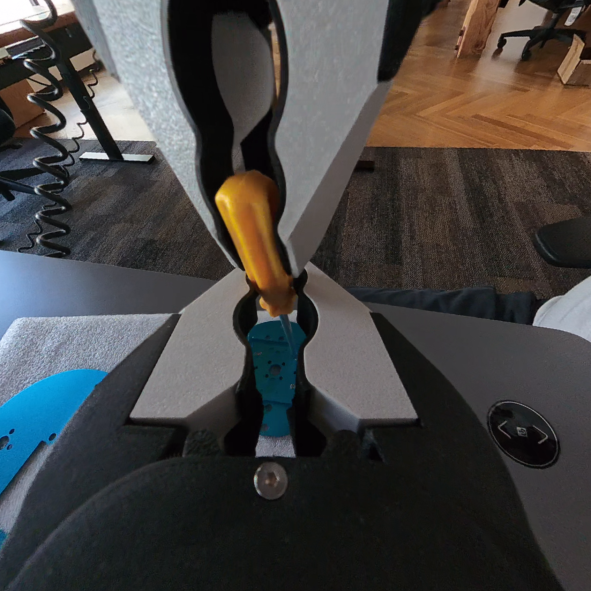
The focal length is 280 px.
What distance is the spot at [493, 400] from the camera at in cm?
19 cm
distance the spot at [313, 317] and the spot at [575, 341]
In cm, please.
21 cm
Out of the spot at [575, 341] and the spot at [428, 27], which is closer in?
the spot at [575, 341]
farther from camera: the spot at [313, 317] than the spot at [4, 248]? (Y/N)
N
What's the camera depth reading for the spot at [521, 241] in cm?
123 cm
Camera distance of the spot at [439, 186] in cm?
148 cm
